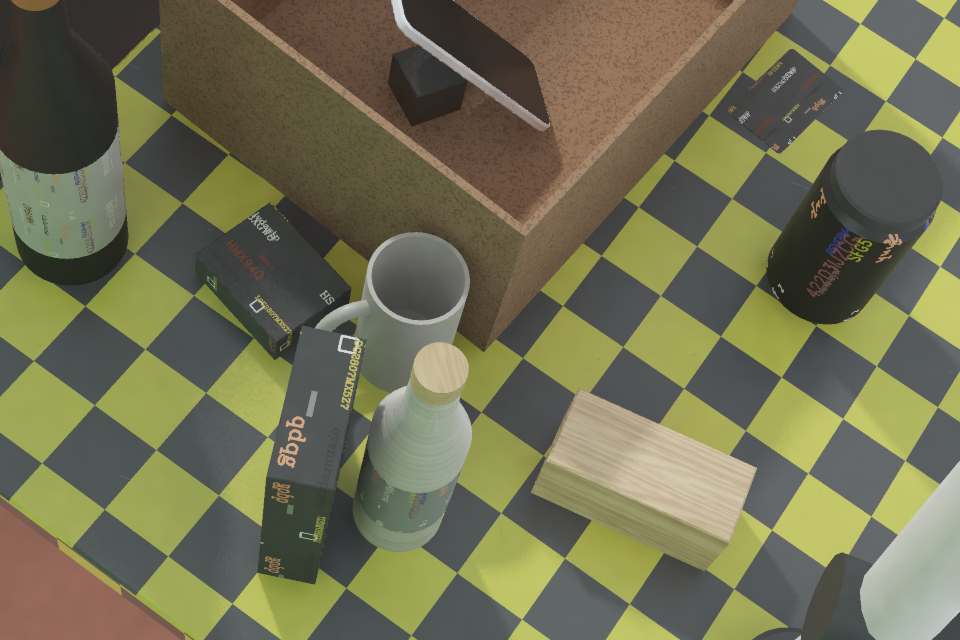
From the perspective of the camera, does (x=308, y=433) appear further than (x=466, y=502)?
No

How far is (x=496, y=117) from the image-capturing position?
125.1 cm

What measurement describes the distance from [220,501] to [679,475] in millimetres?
299

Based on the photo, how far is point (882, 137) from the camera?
43.82 inches

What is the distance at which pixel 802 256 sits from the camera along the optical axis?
3.809ft

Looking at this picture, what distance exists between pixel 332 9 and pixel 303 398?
1.419ft

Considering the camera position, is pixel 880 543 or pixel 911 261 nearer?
pixel 880 543

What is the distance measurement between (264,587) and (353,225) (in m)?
0.26

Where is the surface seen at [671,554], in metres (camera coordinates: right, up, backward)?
(0.128, -0.157, -1.121)

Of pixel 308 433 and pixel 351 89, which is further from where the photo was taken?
pixel 351 89

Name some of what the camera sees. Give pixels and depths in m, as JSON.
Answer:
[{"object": "box", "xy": [271, 279], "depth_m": 1.138}, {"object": "card", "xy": [785, 100], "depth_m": 1.299}]

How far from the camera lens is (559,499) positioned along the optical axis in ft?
3.67

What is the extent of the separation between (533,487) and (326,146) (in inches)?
10.41

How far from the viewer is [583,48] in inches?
50.79

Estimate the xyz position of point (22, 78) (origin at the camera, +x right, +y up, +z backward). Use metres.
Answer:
(-0.260, 0.137, -0.953)

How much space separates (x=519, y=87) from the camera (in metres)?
1.22

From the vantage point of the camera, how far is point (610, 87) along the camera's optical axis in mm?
1278

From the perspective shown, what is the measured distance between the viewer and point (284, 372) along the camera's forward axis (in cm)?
114.1
